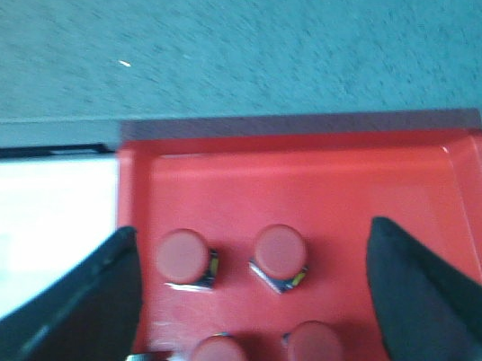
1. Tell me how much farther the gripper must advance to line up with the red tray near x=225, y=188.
26.2 cm more.
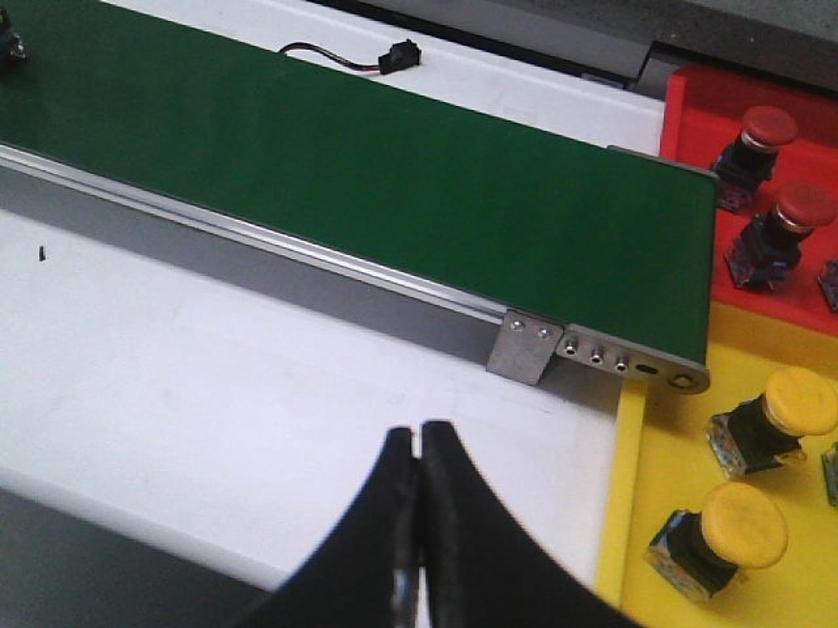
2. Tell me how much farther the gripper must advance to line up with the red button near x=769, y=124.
36.9 cm more.
